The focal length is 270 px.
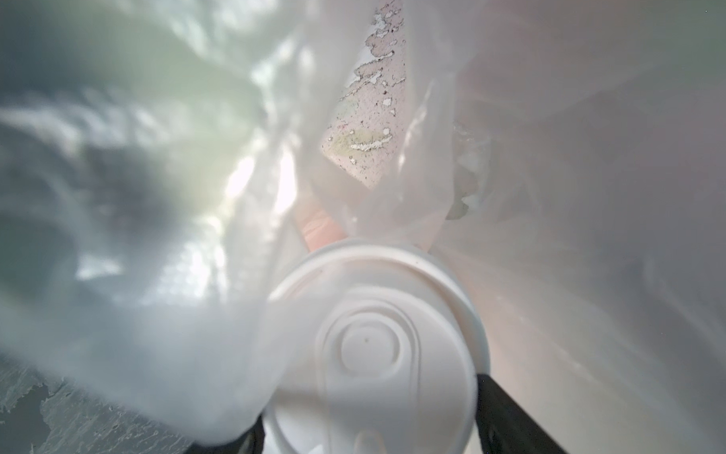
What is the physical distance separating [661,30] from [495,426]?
343 mm

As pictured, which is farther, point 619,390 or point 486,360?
point 619,390

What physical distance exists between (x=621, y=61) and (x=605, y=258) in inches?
6.40

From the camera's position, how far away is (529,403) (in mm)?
255

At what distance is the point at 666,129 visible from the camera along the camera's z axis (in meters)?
0.236

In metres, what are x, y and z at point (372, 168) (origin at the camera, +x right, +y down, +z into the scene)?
(0.010, -0.053, 0.265)

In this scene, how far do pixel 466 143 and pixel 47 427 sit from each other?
0.567 meters

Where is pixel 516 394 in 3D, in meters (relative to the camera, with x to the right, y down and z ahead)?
(0.150, 0.153, 0.256)

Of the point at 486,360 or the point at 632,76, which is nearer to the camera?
the point at 486,360

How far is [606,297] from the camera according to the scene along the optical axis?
24.5 cm

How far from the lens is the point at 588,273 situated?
0.246 m

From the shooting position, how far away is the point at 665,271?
23.9 cm

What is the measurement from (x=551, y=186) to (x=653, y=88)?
0.369ft

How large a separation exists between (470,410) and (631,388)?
27.7 centimetres

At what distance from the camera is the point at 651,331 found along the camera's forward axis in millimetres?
241

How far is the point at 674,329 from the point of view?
23.9 cm

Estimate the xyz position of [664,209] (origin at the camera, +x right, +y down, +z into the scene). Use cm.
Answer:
(26.8, -1.4, 23.8)

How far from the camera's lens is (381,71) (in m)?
0.262

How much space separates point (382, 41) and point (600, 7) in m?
0.190

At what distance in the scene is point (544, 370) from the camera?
253mm

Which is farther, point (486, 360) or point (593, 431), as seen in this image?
point (593, 431)
